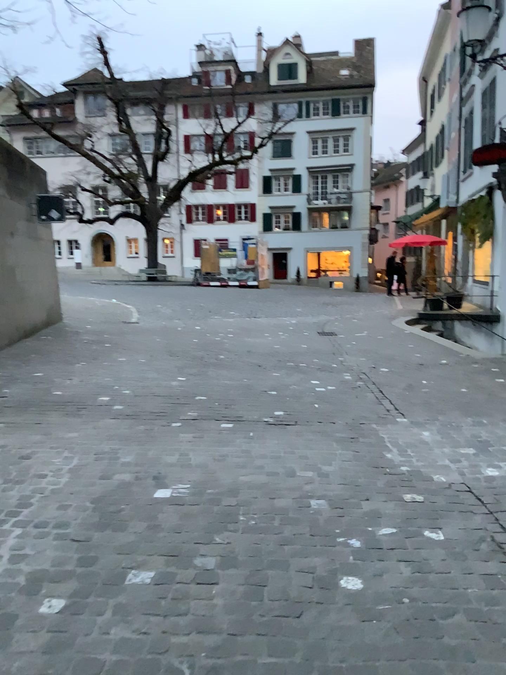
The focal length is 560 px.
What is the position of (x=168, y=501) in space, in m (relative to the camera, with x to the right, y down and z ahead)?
(-0.46, 0.95, 3.11)

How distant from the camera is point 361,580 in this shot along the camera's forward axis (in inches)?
93.3

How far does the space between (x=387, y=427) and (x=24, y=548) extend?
9.76 feet

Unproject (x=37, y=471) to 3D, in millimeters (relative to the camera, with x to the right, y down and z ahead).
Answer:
(-1352, 892, 3512)

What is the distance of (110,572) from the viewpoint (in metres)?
2.37

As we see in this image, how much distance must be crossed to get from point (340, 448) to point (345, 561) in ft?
5.17

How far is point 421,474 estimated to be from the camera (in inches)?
141

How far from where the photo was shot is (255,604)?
218 centimetres

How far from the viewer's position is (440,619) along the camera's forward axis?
6.92 feet

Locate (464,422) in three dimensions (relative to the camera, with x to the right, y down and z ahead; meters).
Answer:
(1.79, 0.77, 4.71)

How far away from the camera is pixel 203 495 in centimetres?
319

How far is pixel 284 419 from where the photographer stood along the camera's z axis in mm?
4785

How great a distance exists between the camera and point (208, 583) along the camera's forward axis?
231cm

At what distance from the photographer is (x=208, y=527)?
2.81m

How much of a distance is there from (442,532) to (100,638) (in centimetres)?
172

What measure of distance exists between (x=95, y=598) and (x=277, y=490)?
1342 millimetres
